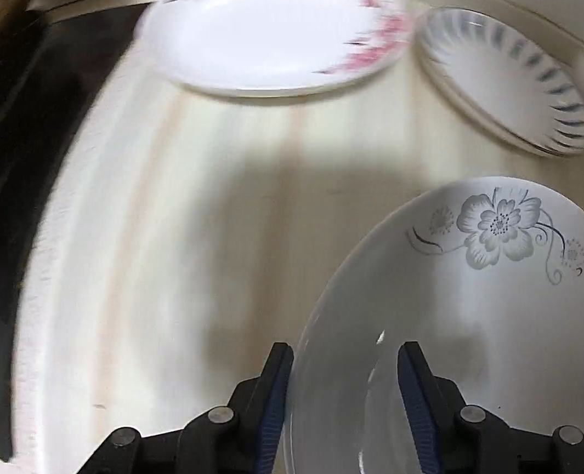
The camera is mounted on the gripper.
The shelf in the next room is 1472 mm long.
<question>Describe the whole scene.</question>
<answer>Pale dishes with decorated rims sit on a cream surface with soft brownish streaks. A black gripper reaches in from the bottom, beside the nearest dish. The area beyond the surface on the left is dark.</answer>
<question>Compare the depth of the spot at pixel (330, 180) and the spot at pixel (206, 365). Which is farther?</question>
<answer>The spot at pixel (330, 180).</answer>
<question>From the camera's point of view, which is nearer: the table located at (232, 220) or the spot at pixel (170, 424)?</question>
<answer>The spot at pixel (170, 424).</answer>
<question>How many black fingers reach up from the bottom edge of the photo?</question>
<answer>There are two black fingers.</answer>
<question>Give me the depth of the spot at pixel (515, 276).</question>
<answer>14.1 cm.</answer>
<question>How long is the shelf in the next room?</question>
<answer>1472 mm</answer>
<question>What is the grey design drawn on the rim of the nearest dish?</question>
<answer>A flower with curling vines</answer>
